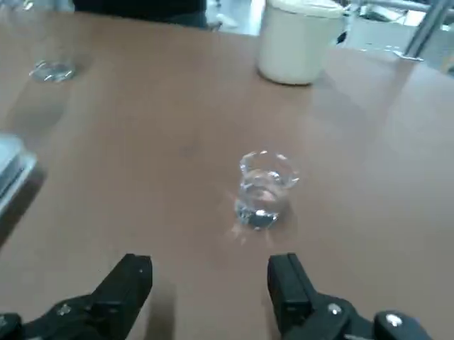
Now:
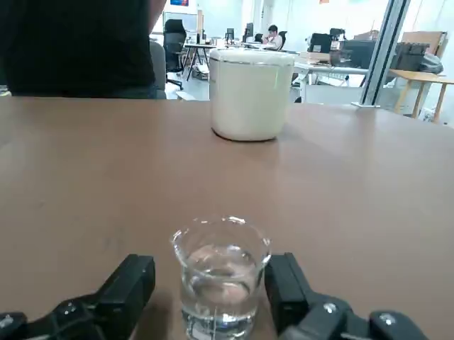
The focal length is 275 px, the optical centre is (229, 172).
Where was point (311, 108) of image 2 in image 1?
[351, 54]
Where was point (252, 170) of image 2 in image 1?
[287, 111]
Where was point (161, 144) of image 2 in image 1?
[214, 78]
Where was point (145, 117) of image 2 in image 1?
[197, 49]
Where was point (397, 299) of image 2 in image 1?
[369, 210]
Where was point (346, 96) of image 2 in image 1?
[396, 37]
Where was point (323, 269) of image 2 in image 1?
[326, 187]
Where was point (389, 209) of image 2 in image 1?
[388, 156]
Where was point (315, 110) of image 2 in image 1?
[354, 57]
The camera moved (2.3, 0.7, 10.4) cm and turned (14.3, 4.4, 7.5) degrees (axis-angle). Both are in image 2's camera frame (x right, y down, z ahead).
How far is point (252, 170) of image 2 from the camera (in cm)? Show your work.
Match in image 1: (287, 111)
Lens distortion: small
Corrected for the turn = (287, 111) rotated by (-14.3, -4.4, -7.5) degrees = (260, 175)
Disparity in x = 260 - 252 = 8 px, too small to triangulate
Depth ≈ 36.1 cm
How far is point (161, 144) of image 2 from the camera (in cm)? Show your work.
Match in image 1: (214, 78)
Lens distortion: small
Corrected for the turn = (214, 78) rotated by (-14.3, -4.4, -7.5) degrees = (187, 153)
Disparity in x = 187 - 161 = 26 px
Pixels from centre = 187 - 229 = -42 px
Depth = (focal length · move right - pixels from centre · move ahead) / disparity = (275 · 2.3 - (-42) · 10.4) / 26 = (632.5 - (-436.8)) / 26 = 1069.3 / 26 = 41.1 cm
